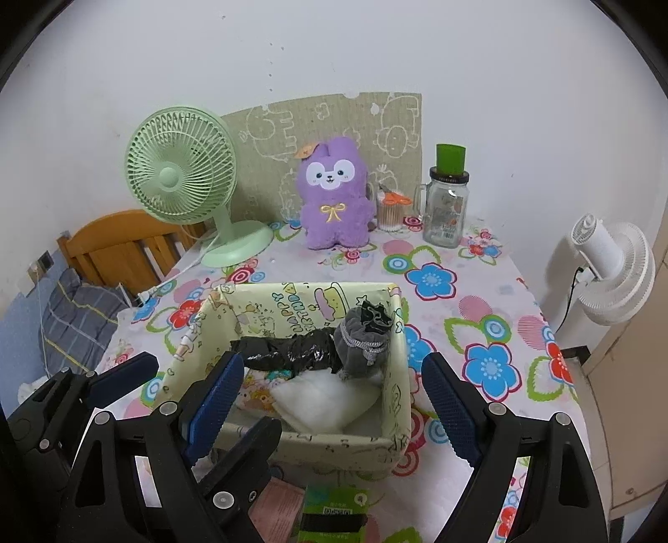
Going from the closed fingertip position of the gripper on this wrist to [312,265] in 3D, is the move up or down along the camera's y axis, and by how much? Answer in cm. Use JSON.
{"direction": "up", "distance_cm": 7.2}

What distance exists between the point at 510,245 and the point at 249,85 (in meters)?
0.737

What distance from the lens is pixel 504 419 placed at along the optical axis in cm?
6.0

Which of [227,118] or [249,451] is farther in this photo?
[227,118]

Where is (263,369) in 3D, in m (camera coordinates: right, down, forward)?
(-0.066, 0.080, 0.232)

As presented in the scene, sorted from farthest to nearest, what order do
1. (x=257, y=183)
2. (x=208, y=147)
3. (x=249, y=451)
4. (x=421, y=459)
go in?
(x=257, y=183) → (x=208, y=147) → (x=421, y=459) → (x=249, y=451)

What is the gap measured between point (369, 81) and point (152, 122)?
398mm

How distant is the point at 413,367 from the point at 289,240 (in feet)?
1.195

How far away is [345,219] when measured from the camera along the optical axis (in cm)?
44.5

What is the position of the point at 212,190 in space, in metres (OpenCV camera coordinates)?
(-0.191, -0.153, 0.360)

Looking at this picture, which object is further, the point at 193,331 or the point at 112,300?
the point at 112,300

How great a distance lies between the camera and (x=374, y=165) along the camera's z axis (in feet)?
1.637

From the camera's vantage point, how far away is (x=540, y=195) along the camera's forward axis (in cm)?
45.6

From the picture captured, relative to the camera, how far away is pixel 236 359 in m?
0.106

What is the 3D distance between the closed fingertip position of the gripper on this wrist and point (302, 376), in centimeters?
12.1

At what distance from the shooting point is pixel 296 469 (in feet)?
0.646

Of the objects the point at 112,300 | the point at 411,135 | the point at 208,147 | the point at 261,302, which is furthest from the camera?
the point at 112,300

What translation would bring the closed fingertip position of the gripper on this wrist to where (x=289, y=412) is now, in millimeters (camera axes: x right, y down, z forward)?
(-38, 72, 73)

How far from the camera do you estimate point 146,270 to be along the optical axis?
738 millimetres

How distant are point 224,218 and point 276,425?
18.84 inches

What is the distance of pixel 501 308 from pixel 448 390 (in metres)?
0.308

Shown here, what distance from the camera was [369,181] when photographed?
0.523 m

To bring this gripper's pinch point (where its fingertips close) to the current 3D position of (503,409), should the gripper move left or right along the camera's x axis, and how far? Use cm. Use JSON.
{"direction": "right", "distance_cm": 5.7}

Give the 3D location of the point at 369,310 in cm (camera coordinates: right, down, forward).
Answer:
(3.0, 1.9, 20.5)

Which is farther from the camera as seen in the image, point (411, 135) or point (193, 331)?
point (411, 135)

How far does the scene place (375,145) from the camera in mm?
470

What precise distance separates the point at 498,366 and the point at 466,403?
240mm
